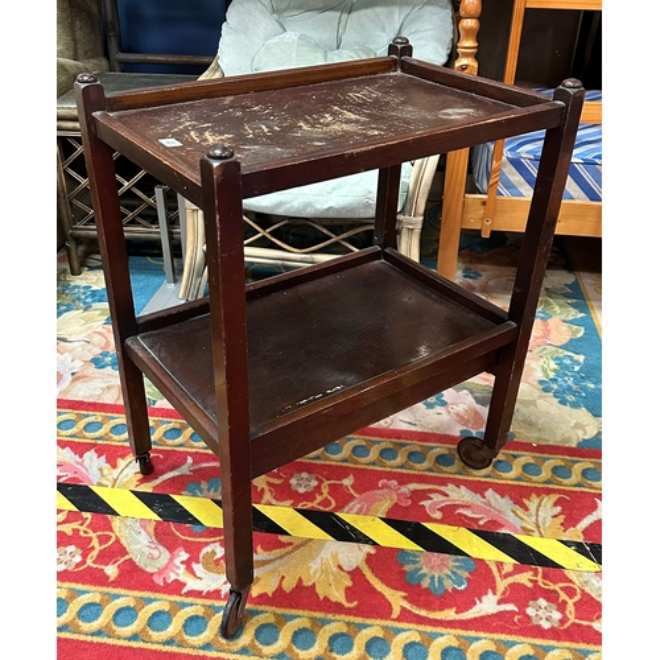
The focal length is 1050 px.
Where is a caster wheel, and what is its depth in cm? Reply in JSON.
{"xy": [232, 614], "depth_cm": 144.6}
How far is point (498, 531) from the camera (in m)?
1.629
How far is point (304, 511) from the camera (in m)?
1.653
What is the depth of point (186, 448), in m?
1.777
